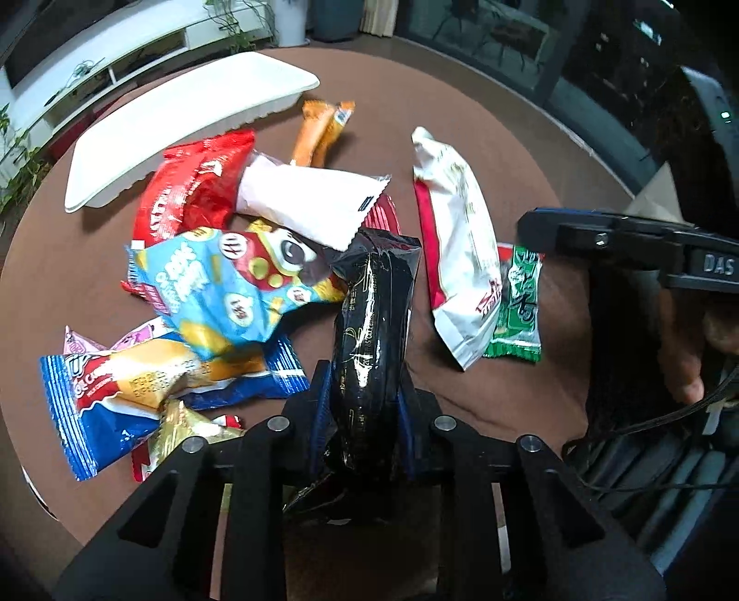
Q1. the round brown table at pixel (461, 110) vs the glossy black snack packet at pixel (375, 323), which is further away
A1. the round brown table

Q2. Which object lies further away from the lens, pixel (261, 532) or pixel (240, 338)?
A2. pixel (240, 338)

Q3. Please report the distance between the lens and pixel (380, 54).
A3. 137.7 cm

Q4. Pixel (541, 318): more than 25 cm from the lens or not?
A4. no

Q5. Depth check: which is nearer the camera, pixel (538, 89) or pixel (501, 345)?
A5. pixel (501, 345)

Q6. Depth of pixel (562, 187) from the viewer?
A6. 104.3 cm

